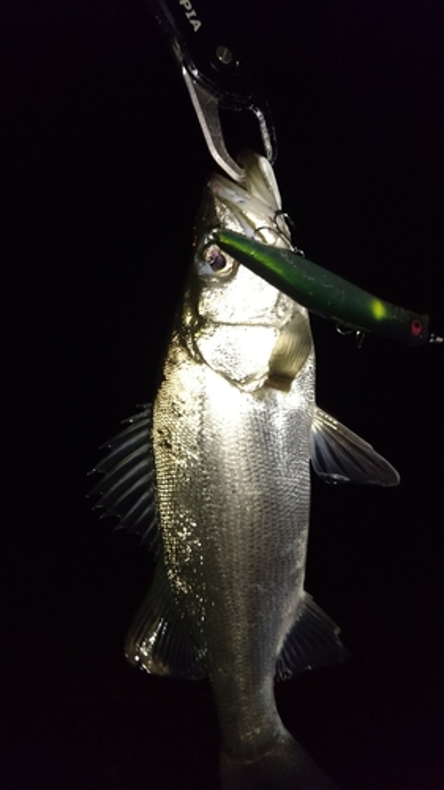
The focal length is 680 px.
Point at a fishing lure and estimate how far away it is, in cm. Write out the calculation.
Pixel: (326, 291)
Edge pixels: (214, 236), (440, 342)
Apparent size = √((440 - 214)² + (342 - 236)²) = 250 px
Physical size ≈ 11.5 cm
Depth = focal length · physical size / apparent size = 680 · 11.5 / 250 = 31.3 cm
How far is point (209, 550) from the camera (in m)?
0.431
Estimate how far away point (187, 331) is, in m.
0.433
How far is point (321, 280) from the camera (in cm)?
31.1
